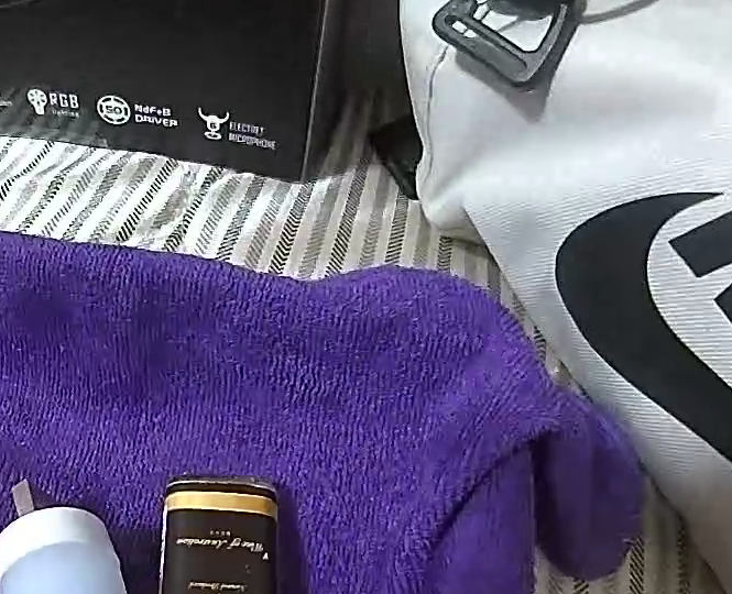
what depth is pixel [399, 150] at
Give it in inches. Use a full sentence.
From the viewpoint of this photo, pixel [399, 150] is 9.7 in away.
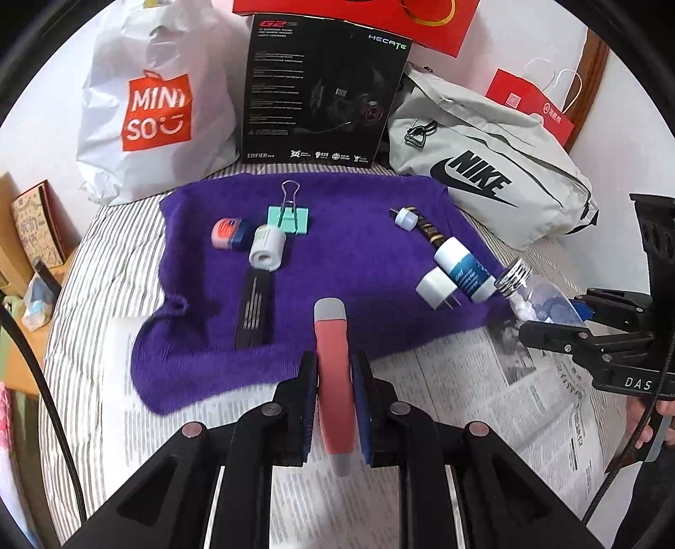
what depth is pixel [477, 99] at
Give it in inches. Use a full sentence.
From the viewpoint of this photo, pixel [477, 99] is 10.1 in away.
